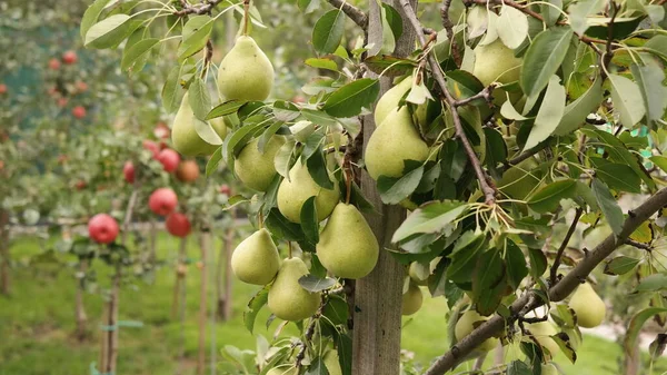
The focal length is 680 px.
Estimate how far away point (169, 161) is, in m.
2.062
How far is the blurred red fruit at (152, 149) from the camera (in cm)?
206.8
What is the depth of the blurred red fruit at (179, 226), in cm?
228.3
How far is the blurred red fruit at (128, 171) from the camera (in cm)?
204.7
